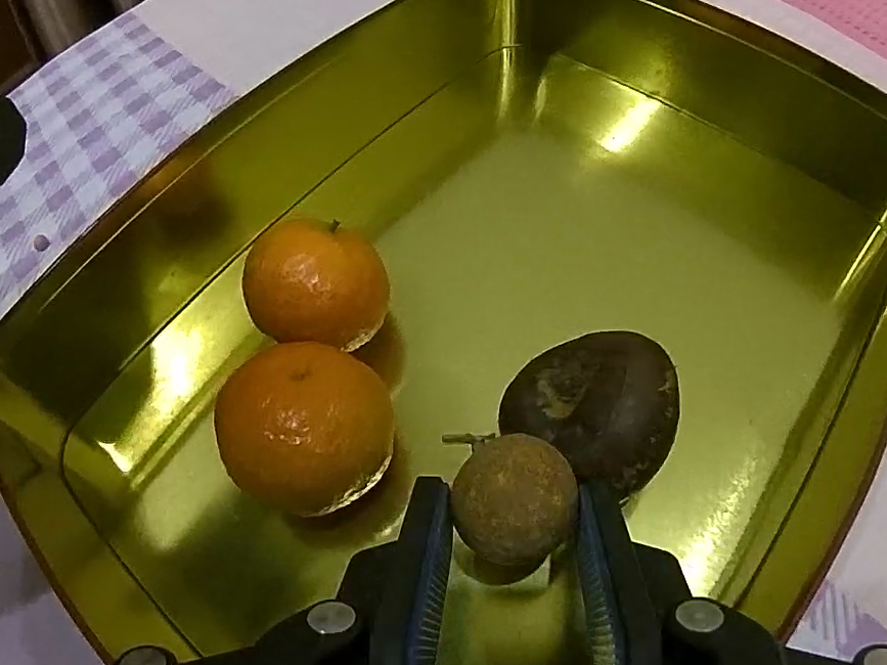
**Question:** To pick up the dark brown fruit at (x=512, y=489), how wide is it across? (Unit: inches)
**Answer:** 0.9 inches

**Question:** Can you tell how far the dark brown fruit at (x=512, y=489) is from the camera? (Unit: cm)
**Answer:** 11.1 centimeters

